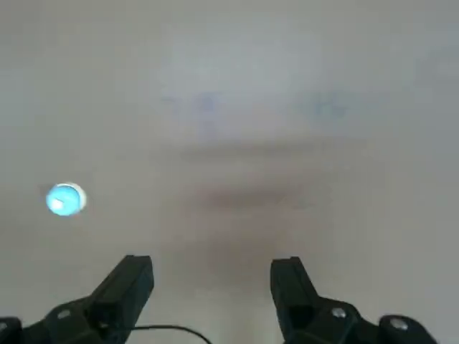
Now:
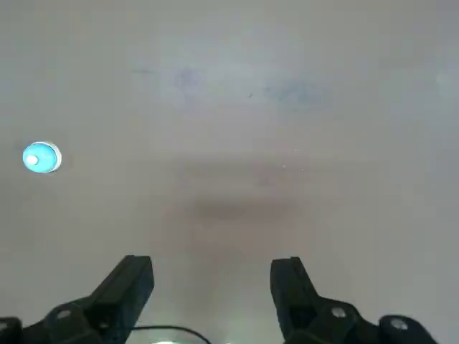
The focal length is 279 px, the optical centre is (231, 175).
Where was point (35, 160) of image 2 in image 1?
[60, 204]
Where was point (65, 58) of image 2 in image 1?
[79, 96]
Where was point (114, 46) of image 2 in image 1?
[127, 78]
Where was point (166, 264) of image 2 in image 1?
[201, 295]
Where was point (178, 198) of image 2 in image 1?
[207, 228]
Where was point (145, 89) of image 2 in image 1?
[163, 119]
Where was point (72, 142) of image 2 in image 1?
[94, 180]
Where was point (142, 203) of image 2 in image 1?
[171, 236]
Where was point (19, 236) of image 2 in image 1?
[52, 278]
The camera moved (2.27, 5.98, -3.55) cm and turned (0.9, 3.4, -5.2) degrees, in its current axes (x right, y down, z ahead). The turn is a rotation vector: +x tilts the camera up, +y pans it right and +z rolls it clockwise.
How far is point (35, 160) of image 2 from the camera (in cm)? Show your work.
In image 1: (60, 204)
Lens distortion: small
Corrected for the turn = (60, 204) rotated by (-0.9, -3.4, 5.2) degrees = (34, 193)
Shift in y = 193 - 160 = 33 px
Pixels from centre = 193 - 175 = 18 px
Depth = (focal length * move down - pixels from centre * move ahead) / shift = (279 * 5.98 - 18 * (-3.55)) / 33 = (1668.42 - (-63.9)) / 33 = 1732.32 / 33 = 52.5 cm
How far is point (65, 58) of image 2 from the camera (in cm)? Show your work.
In image 1: (79, 96)
Lens distortion: small
Corrected for the turn = (79, 96) rotated by (-0.9, -3.4, 5.2) degrees = (66, 84)
Shift in y = 84 - 58 = 26 px
Pixels from centre = 84 - 175 = -91 px
Depth = (focal length * move down - pixels from centre * move ahead) / shift = (279 * 5.98 - (-91) * (-3.55)) / 26 = (1668.42 - 323.05) / 26 = 1345.37 / 26 = 51.7 cm
